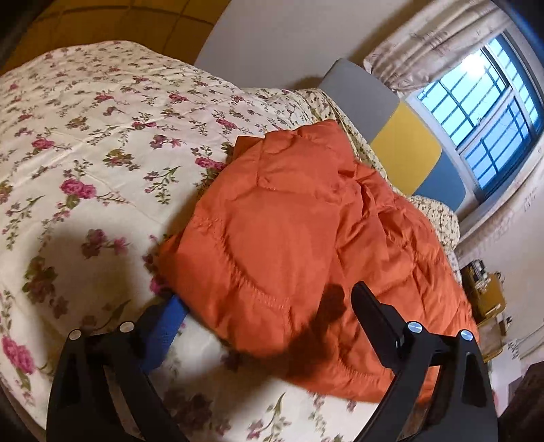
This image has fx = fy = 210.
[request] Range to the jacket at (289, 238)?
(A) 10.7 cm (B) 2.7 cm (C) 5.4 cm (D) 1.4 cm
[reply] A
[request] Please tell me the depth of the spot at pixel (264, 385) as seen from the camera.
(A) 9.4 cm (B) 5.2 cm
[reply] A
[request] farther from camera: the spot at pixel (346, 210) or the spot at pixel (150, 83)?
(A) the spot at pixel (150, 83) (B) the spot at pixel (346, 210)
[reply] A
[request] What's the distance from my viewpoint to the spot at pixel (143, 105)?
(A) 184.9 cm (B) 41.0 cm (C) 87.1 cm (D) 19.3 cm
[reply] D
